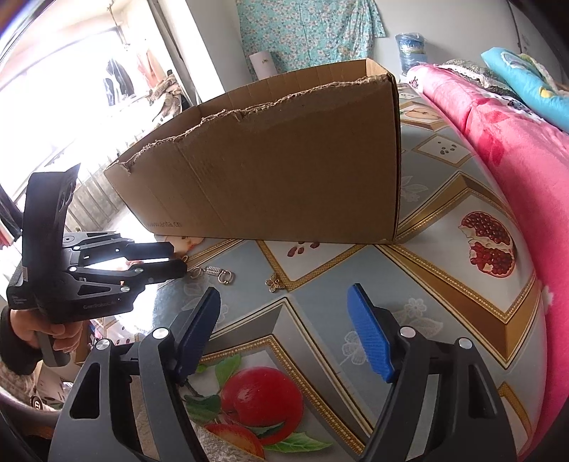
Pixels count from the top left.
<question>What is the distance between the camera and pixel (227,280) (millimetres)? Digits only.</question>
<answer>172</answer>
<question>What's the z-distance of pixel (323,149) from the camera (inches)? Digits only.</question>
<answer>4.3</answer>
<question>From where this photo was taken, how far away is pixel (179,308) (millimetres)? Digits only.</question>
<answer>165</answer>
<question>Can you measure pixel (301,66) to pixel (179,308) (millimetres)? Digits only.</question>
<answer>2226</answer>
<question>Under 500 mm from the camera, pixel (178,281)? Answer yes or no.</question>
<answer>yes</answer>
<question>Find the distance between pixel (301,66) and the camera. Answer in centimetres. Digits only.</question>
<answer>161.5</answer>
